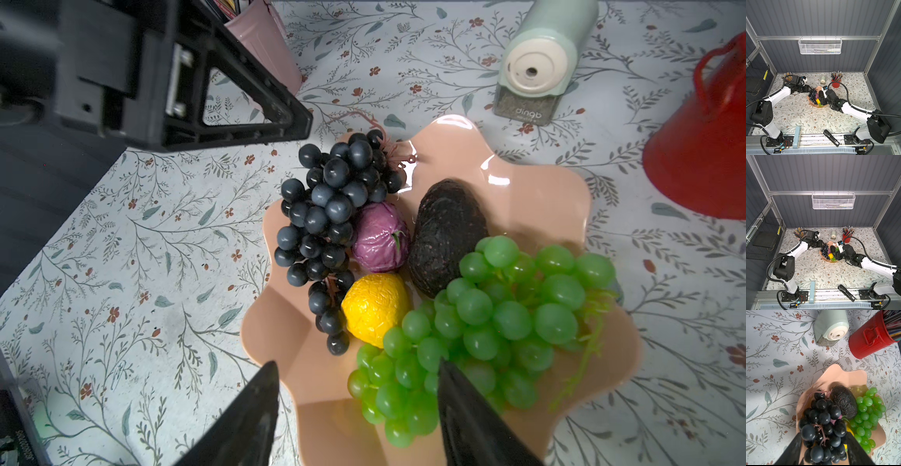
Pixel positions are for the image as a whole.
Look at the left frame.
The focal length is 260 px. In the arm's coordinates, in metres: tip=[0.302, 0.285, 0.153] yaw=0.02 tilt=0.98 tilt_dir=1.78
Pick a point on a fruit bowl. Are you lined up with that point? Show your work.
Fruit bowl: at (524, 169)
Going straight down, the gripper lands at: (391, 375)
Error right in the image ≈ 0.109 m
Error up in the image ≈ 0.125 m
Image right, in the arm's axes = (cos(yaw), sin(yaw)) = (cos(0.02), sin(0.02)) = (1.000, 0.020)
Image up, in the arm's axes = (-sin(yaw), cos(yaw)) = (-0.020, 1.000)
Move = error right × image right + error up × image up = 0.109 × (1.000, 0.020) + 0.125 × (-0.020, 1.000) = (0.106, 0.127) m
New position = tip + move = (0.302, 0.285) + (0.106, 0.127) = (0.408, 0.412) m
Distance to move = √(0.106² + 0.127²) = 0.165 m
Lined up (within 0.02 m)? 0.165 ≥ 0.02, so no
